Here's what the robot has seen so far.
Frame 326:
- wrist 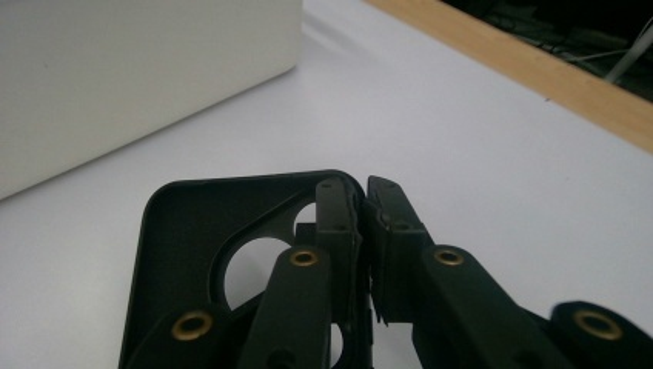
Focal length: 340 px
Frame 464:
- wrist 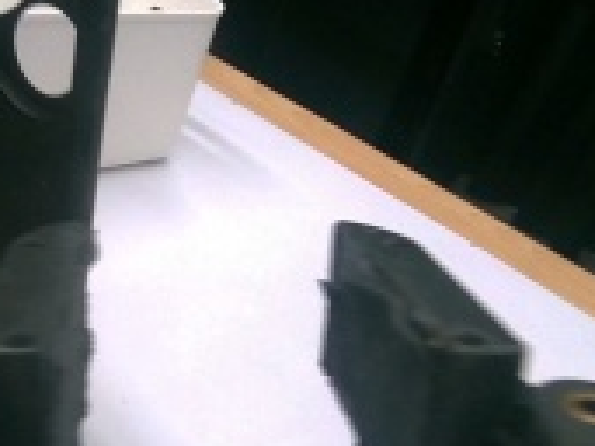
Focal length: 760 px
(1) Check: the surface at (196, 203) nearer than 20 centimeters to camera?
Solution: no
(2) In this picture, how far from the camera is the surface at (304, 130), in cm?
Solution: 60.8
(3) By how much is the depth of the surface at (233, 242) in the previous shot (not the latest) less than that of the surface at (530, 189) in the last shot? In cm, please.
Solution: 208.2
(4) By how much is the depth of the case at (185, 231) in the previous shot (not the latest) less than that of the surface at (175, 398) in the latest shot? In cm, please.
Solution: 19.2
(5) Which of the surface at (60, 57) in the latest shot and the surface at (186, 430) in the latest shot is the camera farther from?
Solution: surface at (60, 57) in the latest shot
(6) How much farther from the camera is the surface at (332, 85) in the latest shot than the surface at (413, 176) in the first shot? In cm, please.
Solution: 147.0
